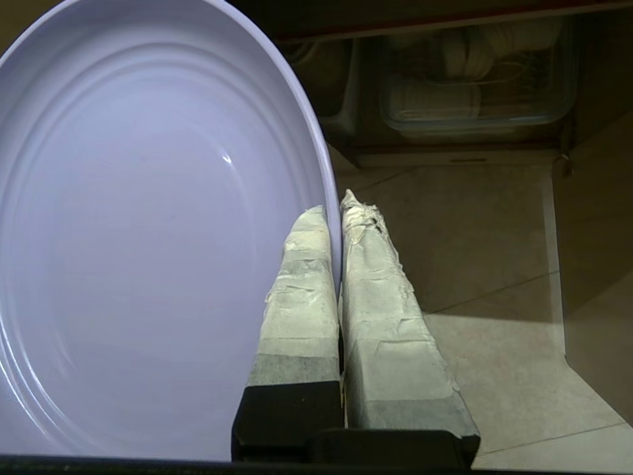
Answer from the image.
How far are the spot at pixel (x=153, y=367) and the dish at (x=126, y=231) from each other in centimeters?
Straight line: 5.9cm.

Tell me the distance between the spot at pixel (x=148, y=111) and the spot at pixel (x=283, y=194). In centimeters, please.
It's about 7.4cm.

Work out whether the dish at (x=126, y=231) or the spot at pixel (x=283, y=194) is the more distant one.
My answer is the dish at (x=126, y=231).

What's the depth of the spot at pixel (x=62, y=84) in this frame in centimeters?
Roughly 18.3cm from the viewpoint.

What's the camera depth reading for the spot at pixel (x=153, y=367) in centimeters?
About 17.1cm from the camera.

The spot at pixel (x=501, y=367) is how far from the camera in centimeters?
I'd estimate 95.5cm.

